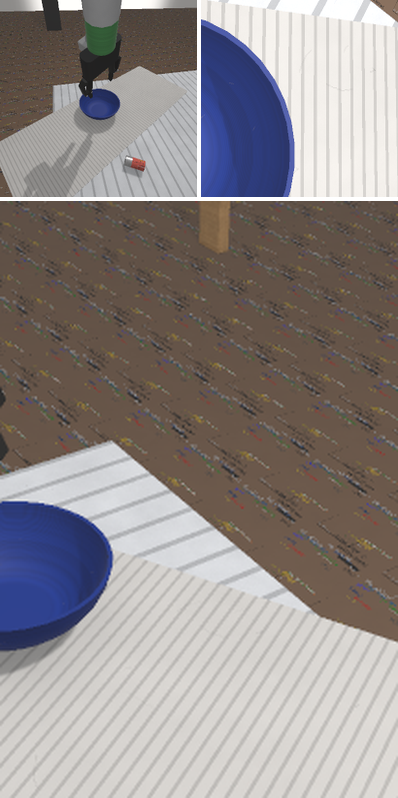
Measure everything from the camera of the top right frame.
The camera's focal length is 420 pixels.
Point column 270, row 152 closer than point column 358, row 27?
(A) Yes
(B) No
(A)
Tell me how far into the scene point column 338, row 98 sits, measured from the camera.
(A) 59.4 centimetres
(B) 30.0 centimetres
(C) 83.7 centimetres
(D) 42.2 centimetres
(B)
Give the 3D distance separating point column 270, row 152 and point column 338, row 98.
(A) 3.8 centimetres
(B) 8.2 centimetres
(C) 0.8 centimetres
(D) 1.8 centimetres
(B)
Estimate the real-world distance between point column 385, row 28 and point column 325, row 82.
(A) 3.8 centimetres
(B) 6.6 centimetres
(B)
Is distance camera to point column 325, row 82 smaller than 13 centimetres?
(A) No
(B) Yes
(A)
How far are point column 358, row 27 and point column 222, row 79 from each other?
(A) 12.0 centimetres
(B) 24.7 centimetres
(A)
